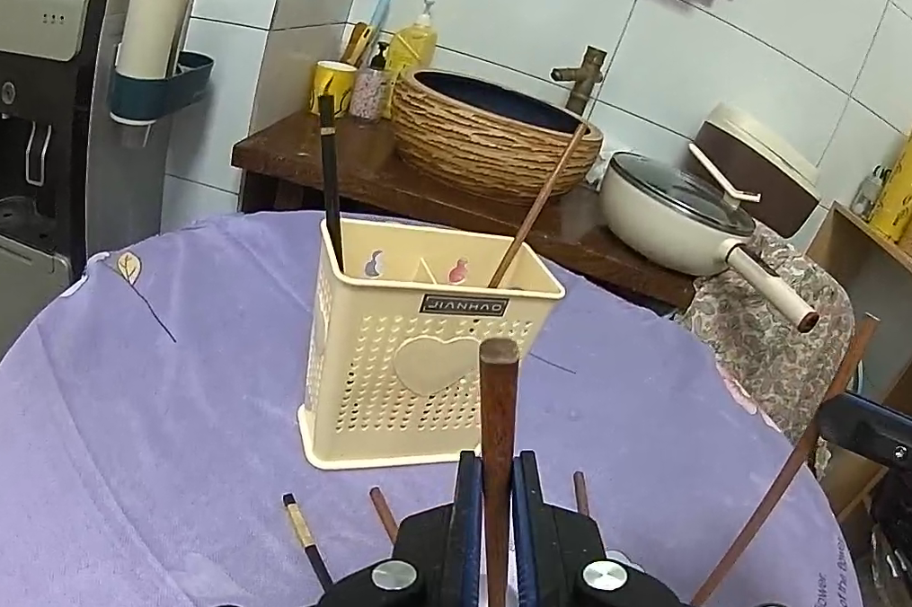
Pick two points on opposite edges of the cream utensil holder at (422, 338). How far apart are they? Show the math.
Physical size ≈ 16.8 cm
Edges: (419, 464), (445, 227)
Apparent size = √((445 - 419)² + (464 - 227)²) = 238 px
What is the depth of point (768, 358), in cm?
90.6
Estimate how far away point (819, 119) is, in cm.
113.4
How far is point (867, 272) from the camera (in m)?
1.273
